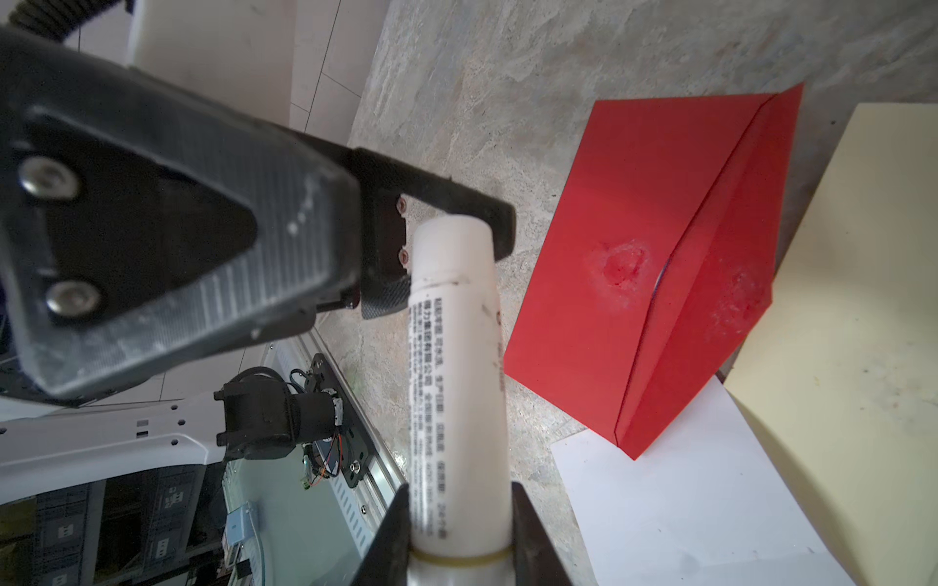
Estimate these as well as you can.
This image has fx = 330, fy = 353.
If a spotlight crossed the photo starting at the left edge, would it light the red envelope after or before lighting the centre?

after

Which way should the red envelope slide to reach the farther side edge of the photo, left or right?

left

